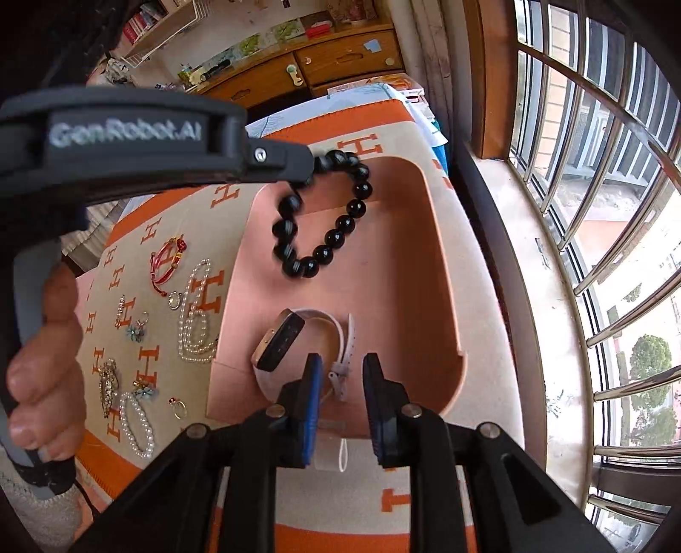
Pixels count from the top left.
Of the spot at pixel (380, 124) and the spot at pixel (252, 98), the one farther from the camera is the spot at pixel (252, 98).
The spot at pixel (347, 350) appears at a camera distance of 0.151 m.
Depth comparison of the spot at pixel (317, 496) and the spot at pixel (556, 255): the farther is the spot at pixel (556, 255).
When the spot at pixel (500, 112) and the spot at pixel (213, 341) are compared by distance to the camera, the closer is the spot at pixel (213, 341).
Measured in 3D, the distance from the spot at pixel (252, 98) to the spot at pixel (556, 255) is 1.090 m.
